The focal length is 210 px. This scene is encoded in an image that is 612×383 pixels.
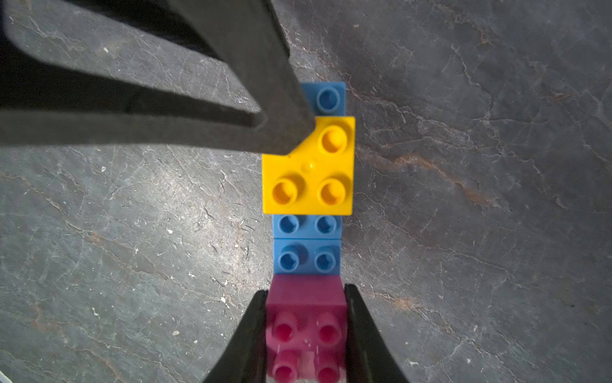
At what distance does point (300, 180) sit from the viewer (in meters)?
0.077

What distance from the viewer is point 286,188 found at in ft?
0.255

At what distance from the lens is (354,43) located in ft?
0.516

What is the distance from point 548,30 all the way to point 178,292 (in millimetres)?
343

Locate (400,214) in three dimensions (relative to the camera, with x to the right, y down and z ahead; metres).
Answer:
(0.080, 0.022, 0.173)

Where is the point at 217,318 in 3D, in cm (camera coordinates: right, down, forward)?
(-7.4, 10.9, 19.0)

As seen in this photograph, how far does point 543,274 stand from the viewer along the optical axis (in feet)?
0.574

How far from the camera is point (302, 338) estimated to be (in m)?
0.084

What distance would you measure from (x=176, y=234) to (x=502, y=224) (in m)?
0.267

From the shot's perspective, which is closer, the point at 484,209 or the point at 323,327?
the point at 323,327

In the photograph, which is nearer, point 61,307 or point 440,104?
point 440,104

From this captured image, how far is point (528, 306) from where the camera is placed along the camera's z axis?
0.588 ft

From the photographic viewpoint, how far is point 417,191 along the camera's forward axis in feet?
0.557

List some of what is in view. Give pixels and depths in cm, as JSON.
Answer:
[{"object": "yellow brick", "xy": [311, 172], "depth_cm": 7.6}, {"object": "pink brick", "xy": [306, 308], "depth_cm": 8.4}]

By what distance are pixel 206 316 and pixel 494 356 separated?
10.00 inches

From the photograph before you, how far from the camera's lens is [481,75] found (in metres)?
0.157

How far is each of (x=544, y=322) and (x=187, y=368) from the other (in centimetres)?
31.4

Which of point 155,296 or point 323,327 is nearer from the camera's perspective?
point 323,327
